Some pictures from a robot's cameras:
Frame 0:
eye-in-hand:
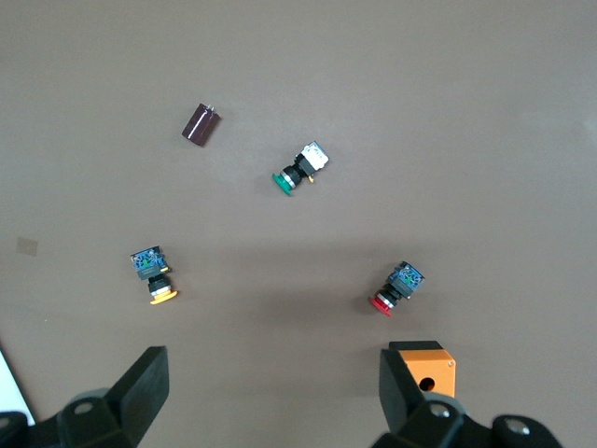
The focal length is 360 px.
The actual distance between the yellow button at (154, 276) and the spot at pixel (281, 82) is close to 33.1 cm.
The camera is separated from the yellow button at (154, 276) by 51.7 cm.
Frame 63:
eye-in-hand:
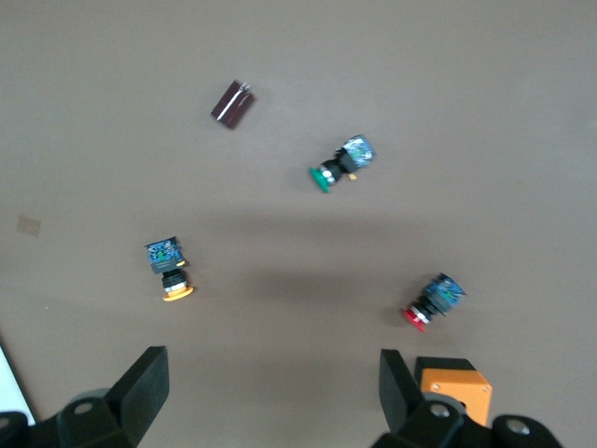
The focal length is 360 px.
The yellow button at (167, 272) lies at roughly 46.6 cm from the camera.
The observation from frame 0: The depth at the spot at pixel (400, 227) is 53.2 cm.
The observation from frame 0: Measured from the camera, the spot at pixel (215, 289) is 54.1 cm away.
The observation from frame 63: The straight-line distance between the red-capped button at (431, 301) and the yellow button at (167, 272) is 34.6 cm.
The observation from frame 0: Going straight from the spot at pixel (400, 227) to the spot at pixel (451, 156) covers 12.5 cm.
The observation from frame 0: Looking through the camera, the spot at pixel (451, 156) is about 52.2 cm away.
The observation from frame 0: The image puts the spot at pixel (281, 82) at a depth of 50.9 cm.
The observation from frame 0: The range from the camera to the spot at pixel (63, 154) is 51.8 cm.
